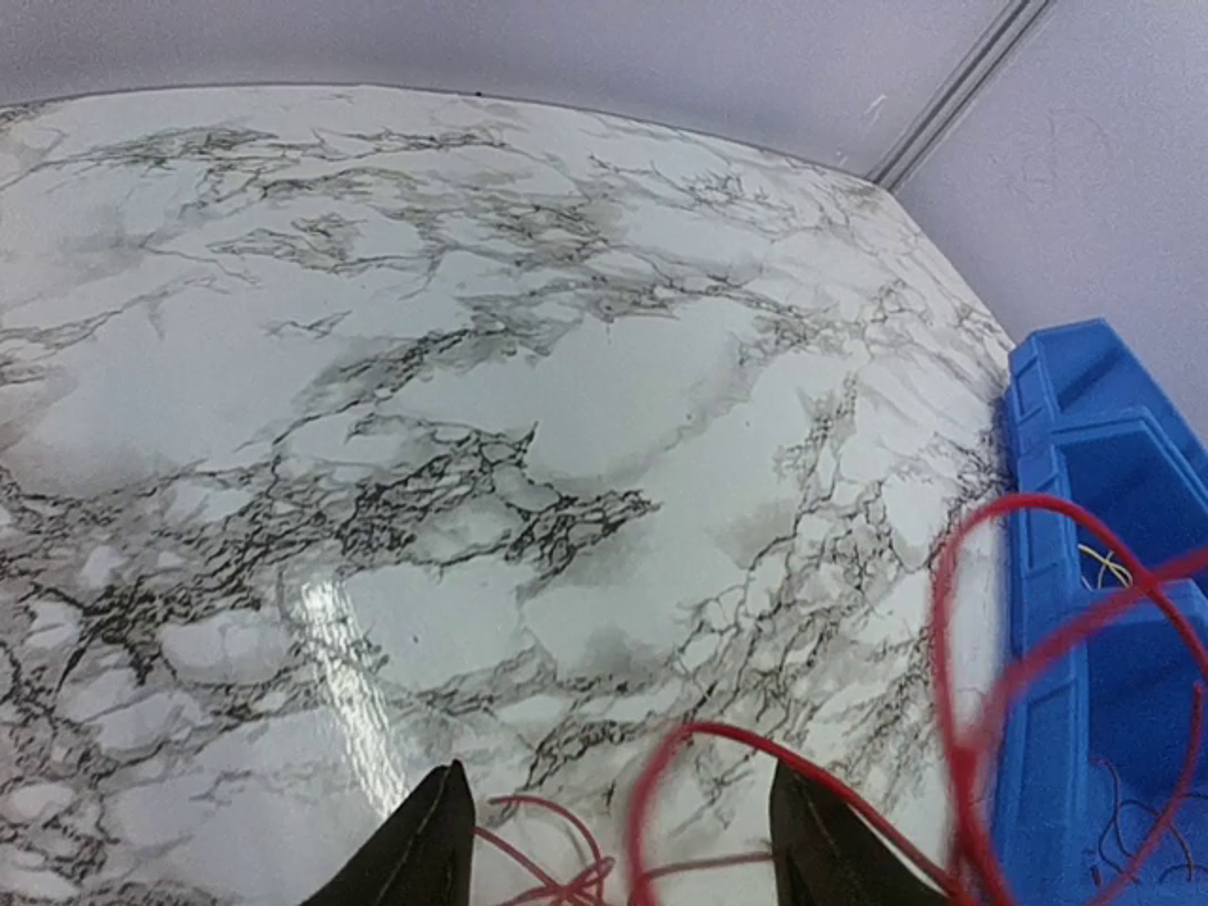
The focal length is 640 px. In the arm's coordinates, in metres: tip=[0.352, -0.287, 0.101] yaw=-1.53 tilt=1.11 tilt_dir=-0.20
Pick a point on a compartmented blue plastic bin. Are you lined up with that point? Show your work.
Compartmented blue plastic bin: pixel (1097, 435)
Going straight down, the gripper lands at: (484, 824)
Error right in the picture ≈ 0.346 m
Error up in the picture ≈ 0.196 m
Picture right, in the arm's axes = (cos(yaw), sin(yaw)) = (cos(-1.53), sin(-1.53)) = (0.041, -0.999)
Picture up, in the arm's axes = (-sin(yaw), cos(yaw)) = (0.999, 0.041)
Move = error right · picture right + error up · picture up = 0.346 · (0.041, -0.999) + 0.196 · (0.999, 0.041) = (0.210, -0.338) m
New position = tip + move = (0.352, -0.287) + (0.210, -0.338) = (0.562, -0.625) m
Length of the move = √(0.210² + (-0.338)²) = 0.398 m
Lined up (within 0.02 m)? 0.398 ≥ 0.02, so no
